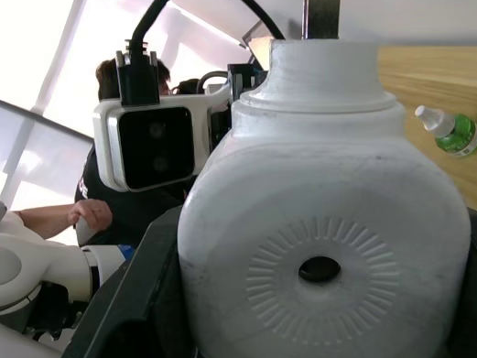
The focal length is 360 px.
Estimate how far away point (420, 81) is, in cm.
55.7
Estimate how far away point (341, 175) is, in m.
0.063
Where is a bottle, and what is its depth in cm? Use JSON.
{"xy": [458, 135], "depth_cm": 39.7}
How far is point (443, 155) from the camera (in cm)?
44.3
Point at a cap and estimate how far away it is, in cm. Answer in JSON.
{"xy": [439, 124], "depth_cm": 39.4}
